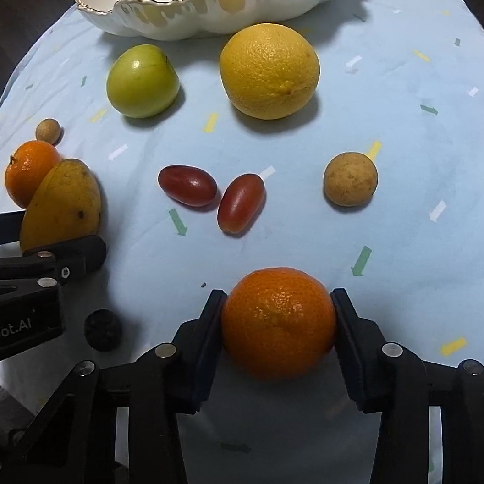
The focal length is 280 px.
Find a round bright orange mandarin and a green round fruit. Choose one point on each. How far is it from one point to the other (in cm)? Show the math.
Round bright orange mandarin: pixel (277, 319), depth ≈ 9.2 cm
Green round fruit: pixel (142, 85), depth ≈ 13.5 cm
Offset across the image ≈ 13.6 cm
Depth offset = 13.5 − 9.2 = 4.3 cm
Straight-line distance = √(offset across the image² + depth offset²) = √(13.6² + 4.3²) = 14.3 cm
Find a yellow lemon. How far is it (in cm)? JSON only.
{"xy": [269, 67], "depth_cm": 11.8}
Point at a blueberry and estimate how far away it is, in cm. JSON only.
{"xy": [104, 332], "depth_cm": 11.1}
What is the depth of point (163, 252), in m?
0.136
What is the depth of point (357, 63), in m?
0.174
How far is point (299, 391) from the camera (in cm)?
11.0
